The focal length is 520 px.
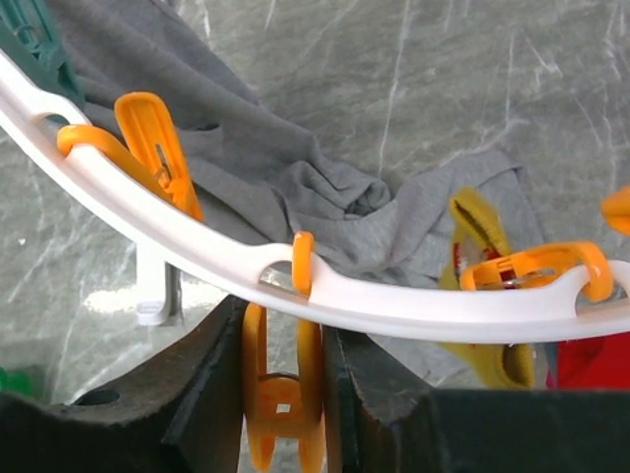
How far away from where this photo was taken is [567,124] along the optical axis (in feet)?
1.707

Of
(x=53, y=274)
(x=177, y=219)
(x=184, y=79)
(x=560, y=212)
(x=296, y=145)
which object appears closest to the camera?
(x=177, y=219)

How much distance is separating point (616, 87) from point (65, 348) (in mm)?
621

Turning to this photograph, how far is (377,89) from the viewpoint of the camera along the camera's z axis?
1.787 feet

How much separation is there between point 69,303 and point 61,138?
486 millimetres

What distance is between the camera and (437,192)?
507 mm

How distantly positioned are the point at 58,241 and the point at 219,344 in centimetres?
52.0

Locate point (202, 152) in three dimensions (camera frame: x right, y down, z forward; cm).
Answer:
(-7.4, -5.6, 34.3)

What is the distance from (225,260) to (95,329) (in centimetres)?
48.2

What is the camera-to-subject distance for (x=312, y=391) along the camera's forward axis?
123 mm

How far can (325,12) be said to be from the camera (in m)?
0.564

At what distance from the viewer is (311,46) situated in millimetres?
559

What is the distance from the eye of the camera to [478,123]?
1.734 feet

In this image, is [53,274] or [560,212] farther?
[53,274]

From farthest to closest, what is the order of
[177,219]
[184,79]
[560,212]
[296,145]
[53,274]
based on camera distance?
[53,274], [560,212], [296,145], [184,79], [177,219]

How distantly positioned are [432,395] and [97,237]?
56.8 centimetres

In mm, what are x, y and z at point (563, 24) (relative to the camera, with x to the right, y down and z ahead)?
(255, -218, 537)

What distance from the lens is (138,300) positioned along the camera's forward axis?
0.510 meters

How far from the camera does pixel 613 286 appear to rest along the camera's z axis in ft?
0.362

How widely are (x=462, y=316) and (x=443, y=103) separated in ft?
1.531

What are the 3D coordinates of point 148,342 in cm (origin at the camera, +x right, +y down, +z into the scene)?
(-17.0, 10.9, 52.6)

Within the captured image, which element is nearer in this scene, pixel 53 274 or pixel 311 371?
pixel 311 371
